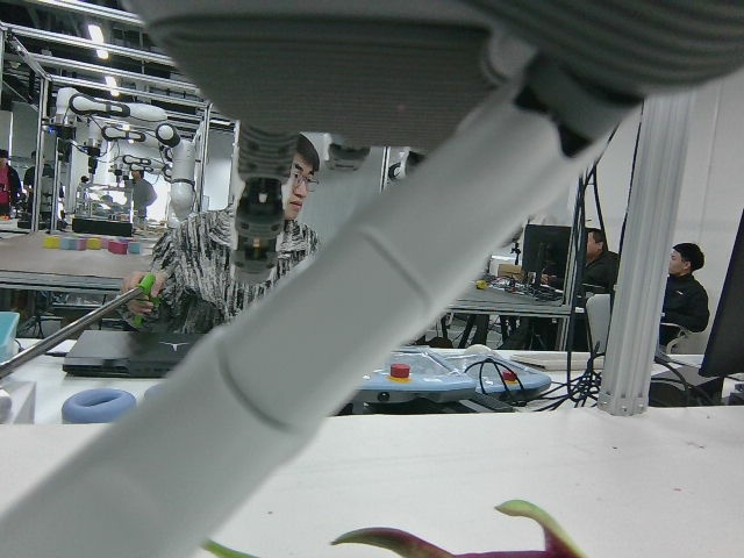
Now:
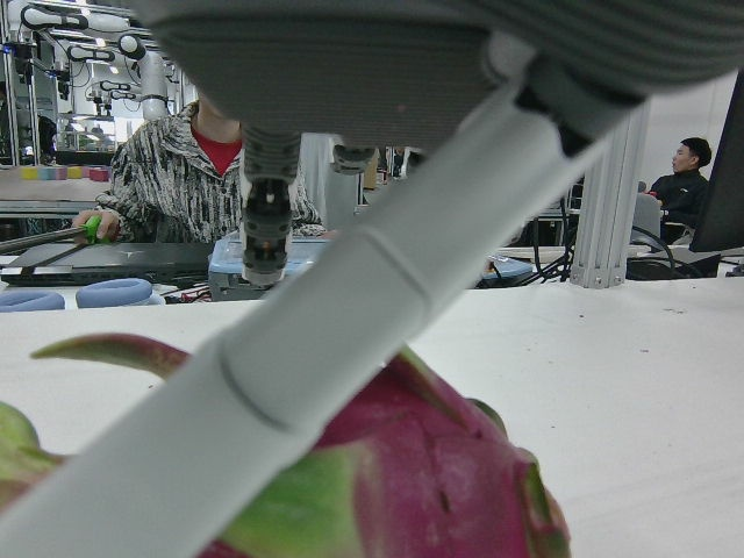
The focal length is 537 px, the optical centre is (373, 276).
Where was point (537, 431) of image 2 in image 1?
out of view
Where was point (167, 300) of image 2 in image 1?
hidden
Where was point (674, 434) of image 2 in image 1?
out of view
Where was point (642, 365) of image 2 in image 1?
[678, 508]
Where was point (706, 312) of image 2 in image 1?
[726, 447]
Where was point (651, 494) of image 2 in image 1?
out of view
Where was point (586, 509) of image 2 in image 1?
out of view
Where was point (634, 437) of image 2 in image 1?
out of view
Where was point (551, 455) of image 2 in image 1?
out of view
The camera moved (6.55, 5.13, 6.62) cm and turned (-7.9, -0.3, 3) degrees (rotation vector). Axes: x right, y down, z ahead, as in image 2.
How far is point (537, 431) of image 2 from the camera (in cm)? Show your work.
Same point in image 1: out of view, so can't triangulate
Depth ~ 31.3 cm
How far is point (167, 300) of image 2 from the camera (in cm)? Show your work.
Same point in image 1: hidden, so can't triangulate
Depth ~ 75.7 cm
